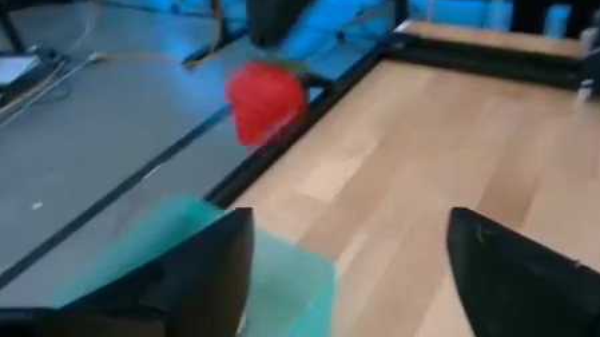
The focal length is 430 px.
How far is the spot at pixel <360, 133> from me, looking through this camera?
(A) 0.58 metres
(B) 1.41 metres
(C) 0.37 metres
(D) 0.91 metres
(A)
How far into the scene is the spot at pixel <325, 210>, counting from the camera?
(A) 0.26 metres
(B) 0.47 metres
(B)
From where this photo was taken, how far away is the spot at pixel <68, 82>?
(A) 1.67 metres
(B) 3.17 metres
(B)
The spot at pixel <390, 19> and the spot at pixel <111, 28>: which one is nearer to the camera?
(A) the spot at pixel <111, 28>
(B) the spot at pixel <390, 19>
(B)
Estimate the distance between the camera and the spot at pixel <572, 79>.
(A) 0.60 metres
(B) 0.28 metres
(A)
